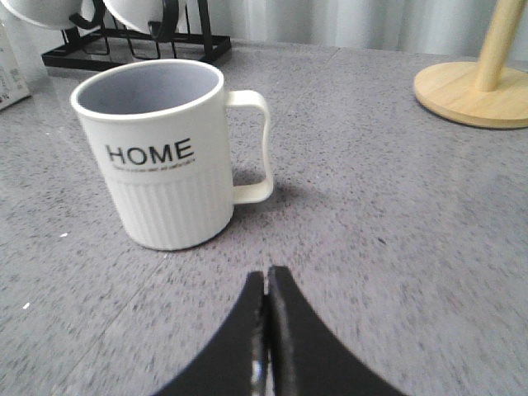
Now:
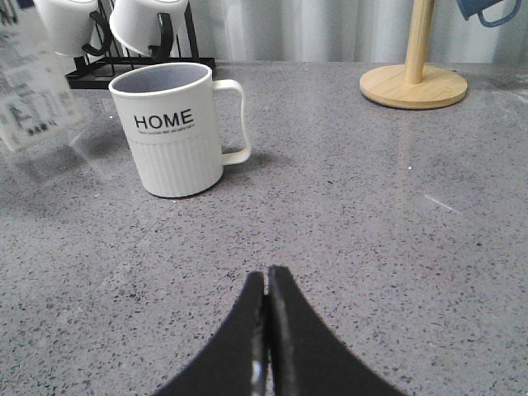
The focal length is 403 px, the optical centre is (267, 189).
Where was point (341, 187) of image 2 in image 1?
[399, 252]
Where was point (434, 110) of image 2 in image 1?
[513, 131]
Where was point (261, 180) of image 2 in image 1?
[285, 228]
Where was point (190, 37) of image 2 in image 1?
[201, 10]
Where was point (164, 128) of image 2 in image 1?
[150, 164]
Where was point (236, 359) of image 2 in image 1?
on the gripper
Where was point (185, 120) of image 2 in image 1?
[181, 155]
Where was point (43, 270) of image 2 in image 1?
out of view
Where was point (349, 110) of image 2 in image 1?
[399, 121]
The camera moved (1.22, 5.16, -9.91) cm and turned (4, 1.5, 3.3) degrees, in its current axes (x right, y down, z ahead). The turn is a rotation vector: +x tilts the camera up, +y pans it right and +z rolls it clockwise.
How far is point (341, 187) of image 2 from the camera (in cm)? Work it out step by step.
Same point in image 1: (399, 252)
Lens distortion: small
Corrected for the turn = (399, 252) rotated by (-4, -1.5, -3.3) degrees = (393, 273)
Shift in y = 273 − 187 = 86 px
Pixels from centre = 273 − 189 = 84 px
Depth = (focal length × move down − pixels from centre × move ahead) ÷ shift = (403 × 5.16 − 84 × (-9.91)) ÷ 86 = (2079.48 − (-832.44)) ÷ 86 = 2911.92 ÷ 86 = 33.9 cm
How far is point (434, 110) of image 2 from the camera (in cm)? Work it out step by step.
Same point in image 1: (513, 131)
Lens distortion: small
Corrected for the turn = (513, 131) rotated by (-4, -1.5, -3.3) degrees = (494, 147)
Shift in x = 494 − 434 = 60 px
Pixels from centre = 494 − 267 = 227 px
Depth = (focal length × move right − pixels from centre × move ahead) ÷ shift = (403 × 1.22 − 227 × (-9.91)) ÷ 60 = (491.66 − (-2249.57)) ÷ 60 = 2741.23 ÷ 60 = 45.7 cm
